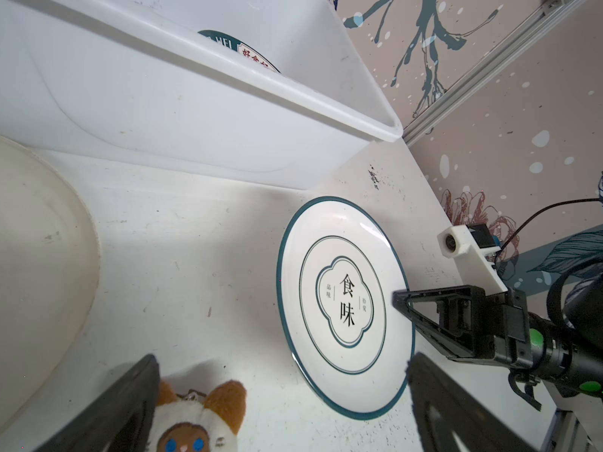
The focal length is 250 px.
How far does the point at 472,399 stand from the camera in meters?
0.076

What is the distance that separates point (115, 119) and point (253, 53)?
28.4cm

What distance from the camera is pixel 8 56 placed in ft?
0.413

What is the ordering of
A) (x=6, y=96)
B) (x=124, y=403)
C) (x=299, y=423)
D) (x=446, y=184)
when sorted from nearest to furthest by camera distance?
1. (x=124, y=403)
2. (x=6, y=96)
3. (x=299, y=423)
4. (x=446, y=184)

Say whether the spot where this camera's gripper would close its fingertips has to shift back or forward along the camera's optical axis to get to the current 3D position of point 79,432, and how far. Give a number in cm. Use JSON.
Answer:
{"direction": "back", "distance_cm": 3.7}

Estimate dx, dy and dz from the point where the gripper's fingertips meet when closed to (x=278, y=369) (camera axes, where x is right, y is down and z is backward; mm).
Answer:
(-14, 74, -140)

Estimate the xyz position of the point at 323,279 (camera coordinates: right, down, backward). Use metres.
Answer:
(0.019, 0.045, -0.236)

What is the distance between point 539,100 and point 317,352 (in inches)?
30.20

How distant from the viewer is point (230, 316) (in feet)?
0.750

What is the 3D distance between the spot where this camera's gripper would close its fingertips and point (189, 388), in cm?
13.5

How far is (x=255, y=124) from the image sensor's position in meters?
0.218

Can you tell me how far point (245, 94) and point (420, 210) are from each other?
0.539 metres

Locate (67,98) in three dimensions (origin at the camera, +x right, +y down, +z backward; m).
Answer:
(-0.155, -0.079, -0.154)

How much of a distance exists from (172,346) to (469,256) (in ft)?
1.057

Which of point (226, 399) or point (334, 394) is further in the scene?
point (334, 394)

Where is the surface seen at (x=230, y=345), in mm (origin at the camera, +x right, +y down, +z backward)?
(-62, 97, -217)

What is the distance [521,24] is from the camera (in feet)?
2.064

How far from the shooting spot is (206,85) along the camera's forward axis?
17.2 centimetres

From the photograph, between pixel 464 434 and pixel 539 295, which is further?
pixel 539 295

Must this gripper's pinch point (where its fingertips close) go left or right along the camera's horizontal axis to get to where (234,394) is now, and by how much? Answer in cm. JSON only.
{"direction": "left", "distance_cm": 3.9}

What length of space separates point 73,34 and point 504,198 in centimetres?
82.6

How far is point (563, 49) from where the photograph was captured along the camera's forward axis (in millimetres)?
594

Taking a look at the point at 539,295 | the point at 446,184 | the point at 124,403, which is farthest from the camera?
the point at 446,184

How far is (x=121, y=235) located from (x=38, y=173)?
0.218ft

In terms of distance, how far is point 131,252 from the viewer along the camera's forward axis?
0.201m

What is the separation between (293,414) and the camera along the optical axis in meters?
0.224
